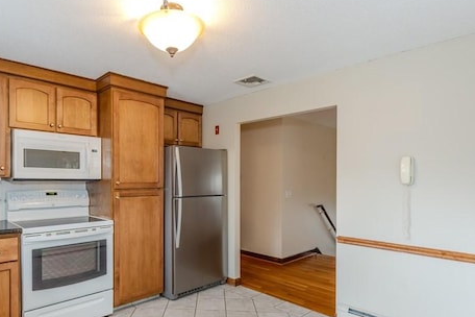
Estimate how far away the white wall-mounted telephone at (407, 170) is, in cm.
233.6
